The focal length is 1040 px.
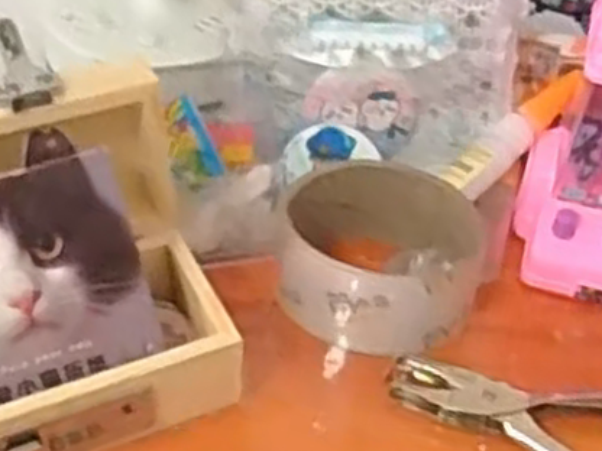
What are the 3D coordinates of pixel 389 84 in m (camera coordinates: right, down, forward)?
(0.045, -0.071, 0.535)

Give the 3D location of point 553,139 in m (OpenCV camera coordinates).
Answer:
(0.130, -0.044, 0.540)

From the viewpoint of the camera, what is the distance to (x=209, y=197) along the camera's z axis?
0.51m

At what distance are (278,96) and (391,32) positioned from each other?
67 millimetres

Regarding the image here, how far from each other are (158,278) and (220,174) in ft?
0.23

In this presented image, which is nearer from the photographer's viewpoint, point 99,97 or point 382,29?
point 99,97

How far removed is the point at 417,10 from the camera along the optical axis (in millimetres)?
520

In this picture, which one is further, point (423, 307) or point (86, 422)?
point (423, 307)

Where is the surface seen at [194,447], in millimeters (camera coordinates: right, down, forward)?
(-44, 92, 426)

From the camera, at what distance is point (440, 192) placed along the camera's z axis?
1.650 ft

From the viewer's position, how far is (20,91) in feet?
1.30

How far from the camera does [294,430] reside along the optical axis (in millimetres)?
439

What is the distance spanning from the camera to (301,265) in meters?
0.47

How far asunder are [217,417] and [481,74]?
22.7 centimetres

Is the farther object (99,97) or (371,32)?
(371,32)

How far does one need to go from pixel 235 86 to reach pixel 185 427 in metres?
0.19

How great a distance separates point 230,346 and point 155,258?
0.06 metres

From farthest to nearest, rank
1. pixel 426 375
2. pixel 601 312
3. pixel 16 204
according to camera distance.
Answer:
1. pixel 601 312
2. pixel 426 375
3. pixel 16 204

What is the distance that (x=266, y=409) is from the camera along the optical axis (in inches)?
17.48

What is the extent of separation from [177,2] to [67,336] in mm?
221

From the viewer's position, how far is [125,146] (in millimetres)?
458

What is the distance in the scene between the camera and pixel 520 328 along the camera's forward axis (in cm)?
50.1

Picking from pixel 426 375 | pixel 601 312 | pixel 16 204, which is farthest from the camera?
pixel 601 312
